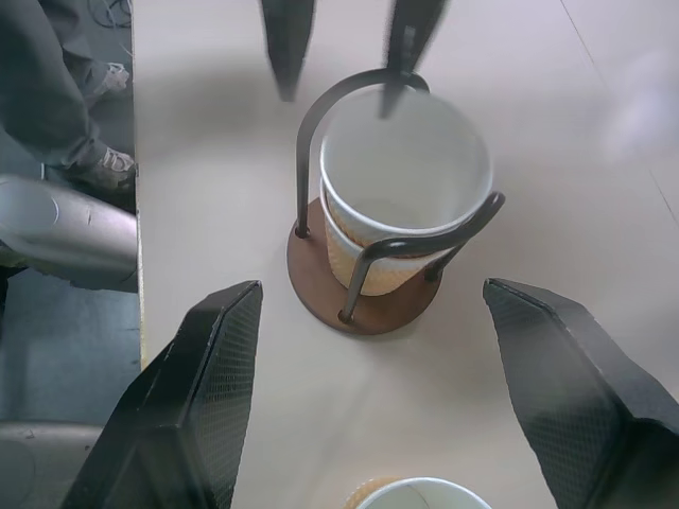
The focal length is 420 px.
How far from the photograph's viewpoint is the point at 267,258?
281 millimetres

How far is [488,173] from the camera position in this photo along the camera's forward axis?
171 mm

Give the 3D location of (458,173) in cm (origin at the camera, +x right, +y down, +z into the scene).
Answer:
(5.8, -3.8, 19.5)

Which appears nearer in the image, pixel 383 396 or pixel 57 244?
pixel 383 396

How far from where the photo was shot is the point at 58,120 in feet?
2.860

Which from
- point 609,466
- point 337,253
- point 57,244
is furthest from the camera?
point 57,244

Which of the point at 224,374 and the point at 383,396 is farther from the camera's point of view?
the point at 383,396

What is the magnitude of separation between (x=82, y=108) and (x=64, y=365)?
0.564 meters

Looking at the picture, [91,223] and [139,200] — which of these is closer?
[139,200]

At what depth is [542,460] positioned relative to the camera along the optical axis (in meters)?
0.077

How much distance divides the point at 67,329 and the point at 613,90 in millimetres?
1055

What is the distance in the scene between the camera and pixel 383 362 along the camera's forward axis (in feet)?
0.863

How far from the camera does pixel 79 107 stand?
2.941 feet

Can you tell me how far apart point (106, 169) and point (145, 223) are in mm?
855

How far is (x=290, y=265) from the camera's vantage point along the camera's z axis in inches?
10.78

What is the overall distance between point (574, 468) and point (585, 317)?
0.025 meters

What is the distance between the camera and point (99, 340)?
922 mm

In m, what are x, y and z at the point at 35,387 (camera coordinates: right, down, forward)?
(-0.634, 0.283, 0.879)

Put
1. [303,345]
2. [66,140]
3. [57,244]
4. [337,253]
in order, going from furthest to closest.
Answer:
[66,140] > [57,244] > [303,345] > [337,253]

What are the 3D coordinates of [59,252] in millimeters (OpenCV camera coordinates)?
(-243, -2, 368)

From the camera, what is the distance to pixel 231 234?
284 mm

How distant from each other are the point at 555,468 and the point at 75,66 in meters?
1.218

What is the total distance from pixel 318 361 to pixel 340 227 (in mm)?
107
